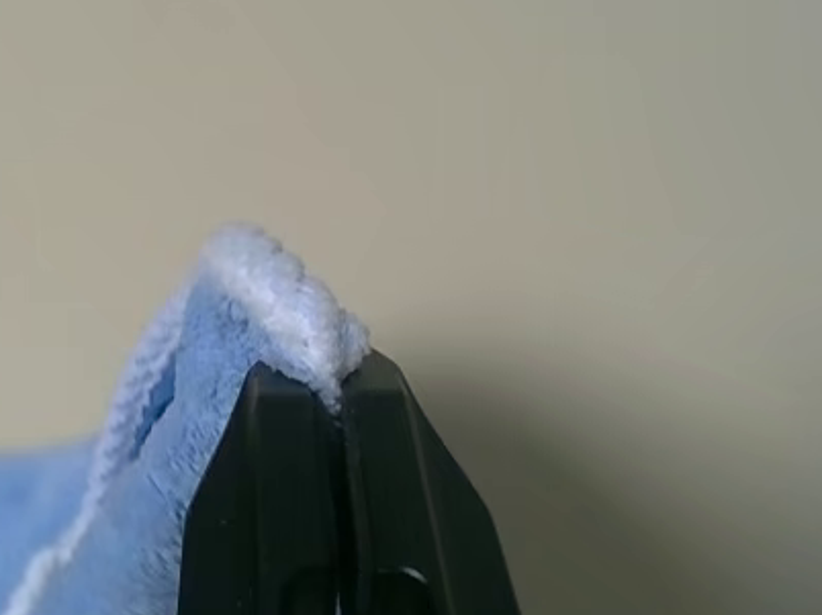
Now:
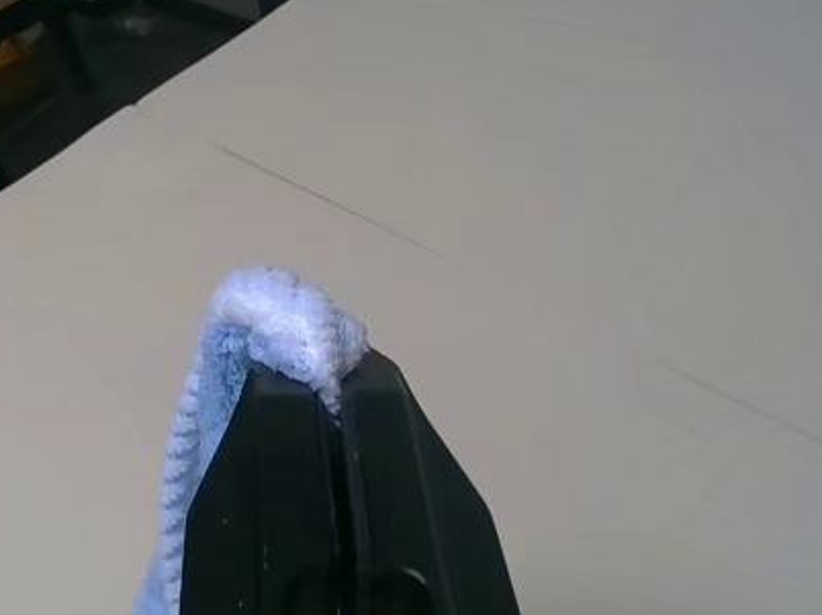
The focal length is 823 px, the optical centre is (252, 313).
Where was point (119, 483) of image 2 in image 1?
out of view
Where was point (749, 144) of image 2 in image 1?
out of view
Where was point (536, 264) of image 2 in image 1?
out of view
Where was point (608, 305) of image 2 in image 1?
out of view
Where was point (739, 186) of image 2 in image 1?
out of view
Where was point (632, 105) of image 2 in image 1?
out of view
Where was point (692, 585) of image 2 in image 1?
out of view
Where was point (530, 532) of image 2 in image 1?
out of view
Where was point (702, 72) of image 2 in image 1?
out of view
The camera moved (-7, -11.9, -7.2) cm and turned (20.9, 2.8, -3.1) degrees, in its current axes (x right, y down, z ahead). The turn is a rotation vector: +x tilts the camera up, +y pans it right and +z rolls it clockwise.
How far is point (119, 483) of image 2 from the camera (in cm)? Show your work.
In image 1: out of view, so can't triangulate
Estimated depth ≈ 42.3 cm
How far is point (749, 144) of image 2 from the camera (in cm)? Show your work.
In image 1: out of view, so can't triangulate
Estimated depth ≈ 47.8 cm
